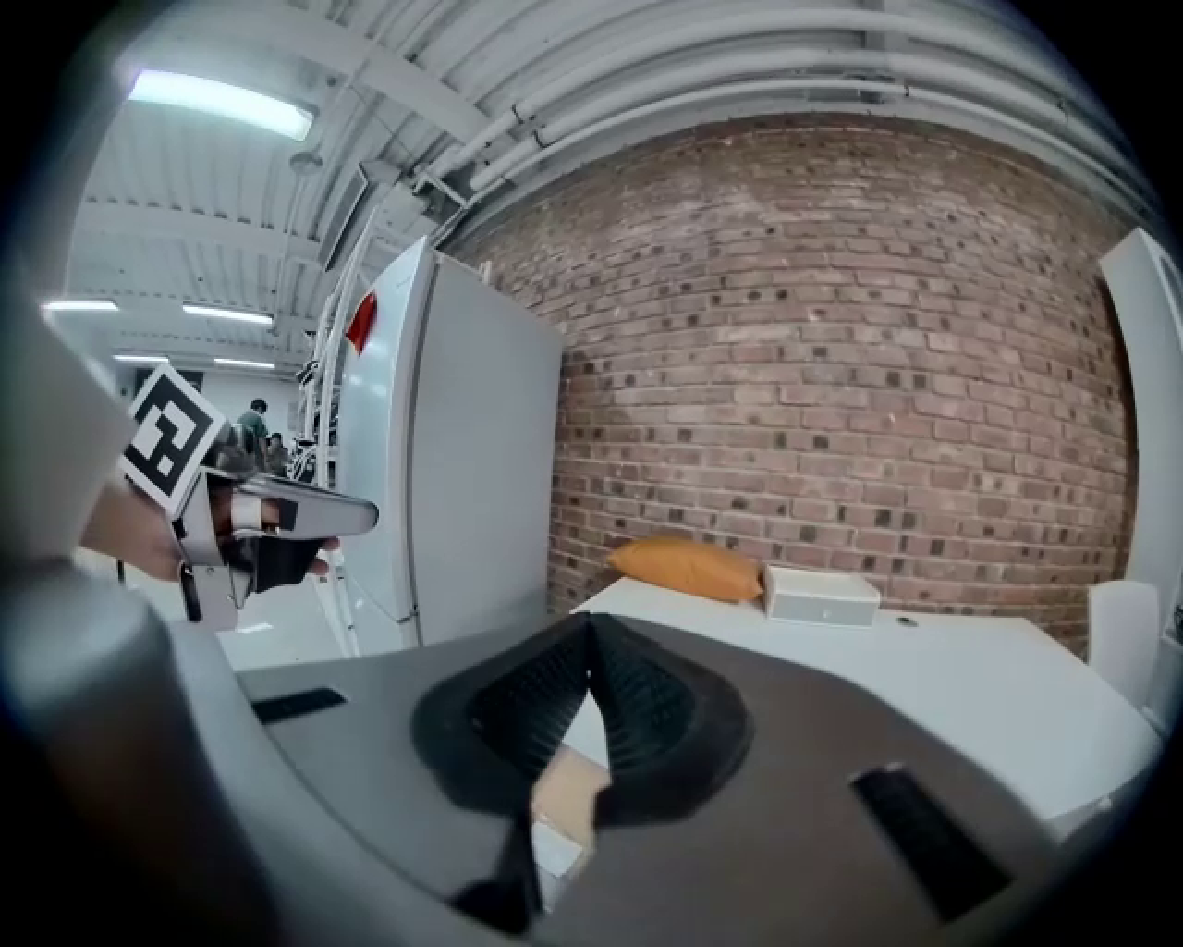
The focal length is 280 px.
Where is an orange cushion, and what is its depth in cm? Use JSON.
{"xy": [675, 563], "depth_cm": 63.5}
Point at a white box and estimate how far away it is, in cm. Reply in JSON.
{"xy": [795, 592], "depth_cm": 48.7}
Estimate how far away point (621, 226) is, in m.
0.856
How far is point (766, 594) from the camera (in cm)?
56.2
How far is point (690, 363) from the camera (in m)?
0.761
